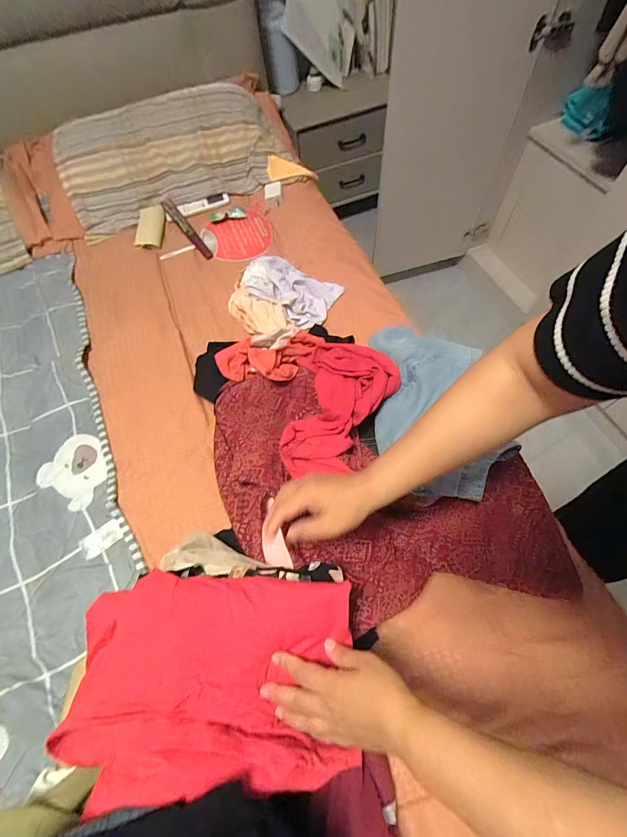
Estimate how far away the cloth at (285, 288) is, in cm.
86.7
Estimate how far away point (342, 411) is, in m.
0.58
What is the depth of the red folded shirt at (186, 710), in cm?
38.4
